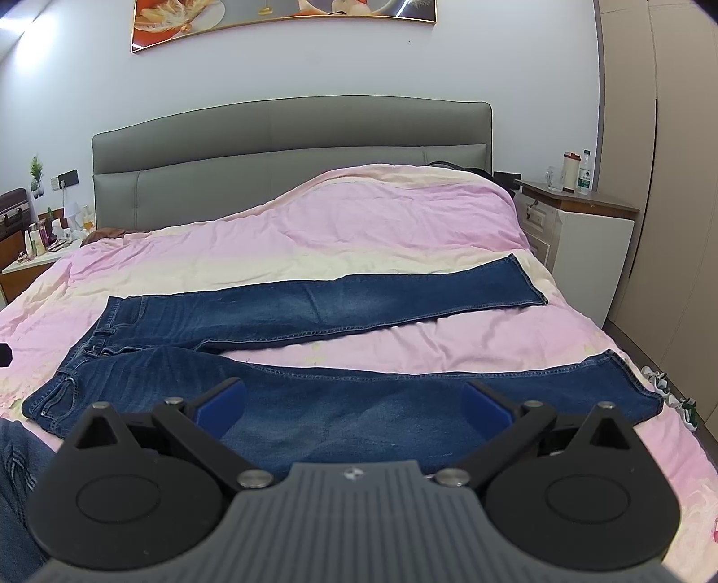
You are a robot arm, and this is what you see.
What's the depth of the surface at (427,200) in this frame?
1.079 metres from the camera.
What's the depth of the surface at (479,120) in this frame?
1.288 metres from the camera.
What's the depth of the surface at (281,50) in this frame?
1.166 metres from the camera.
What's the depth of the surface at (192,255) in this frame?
0.883 metres from the camera.
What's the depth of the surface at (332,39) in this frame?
1.166 metres from the camera.
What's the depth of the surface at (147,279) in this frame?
0.767 metres from the camera.
